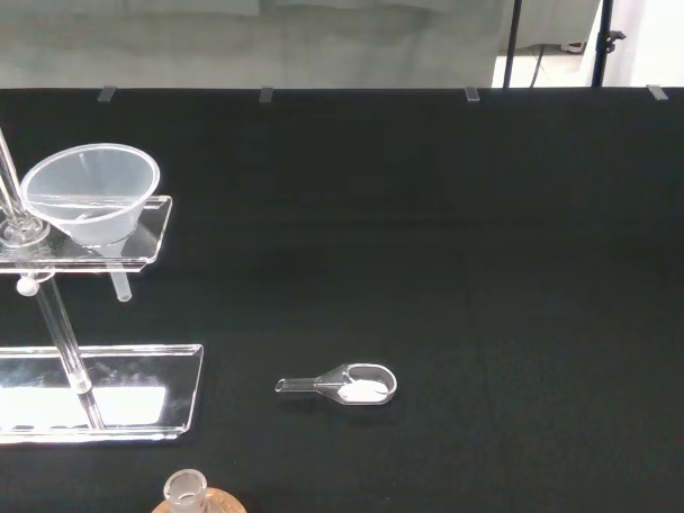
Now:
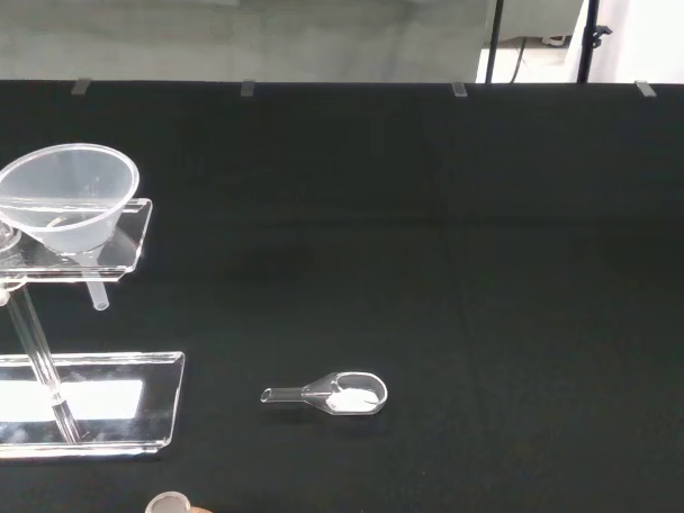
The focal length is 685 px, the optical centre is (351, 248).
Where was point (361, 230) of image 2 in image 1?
[374, 229]
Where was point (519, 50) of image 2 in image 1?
[537, 56]
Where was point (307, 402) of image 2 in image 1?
[319, 392]
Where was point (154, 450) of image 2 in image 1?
[174, 436]
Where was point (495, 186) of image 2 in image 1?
[506, 187]
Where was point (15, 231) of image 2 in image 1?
[44, 224]
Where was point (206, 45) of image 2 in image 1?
[227, 55]
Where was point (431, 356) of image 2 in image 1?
[440, 349]
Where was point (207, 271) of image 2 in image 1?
[225, 269]
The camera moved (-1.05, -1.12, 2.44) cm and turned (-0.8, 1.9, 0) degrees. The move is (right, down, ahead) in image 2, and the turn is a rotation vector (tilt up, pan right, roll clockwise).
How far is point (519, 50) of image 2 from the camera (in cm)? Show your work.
In image 1: (537, 56)
Lens distortion: small
Corrected for the turn = (537, 56) rotated by (0.8, -1.9, 0) degrees = (514, 47)
Parallax in x = 514 - 519 = -5 px, too small to triangulate
Depth by eye ≈ 254.2 cm
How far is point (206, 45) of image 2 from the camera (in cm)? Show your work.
In image 1: (227, 55)
Lens distortion: small
Corrected for the turn = (227, 55) rotated by (0.8, -1.9, 0) degrees = (203, 43)
Parallax in x = 203 - 206 = -3 px, too small to triangulate
Depth by eye ≈ 142.4 cm
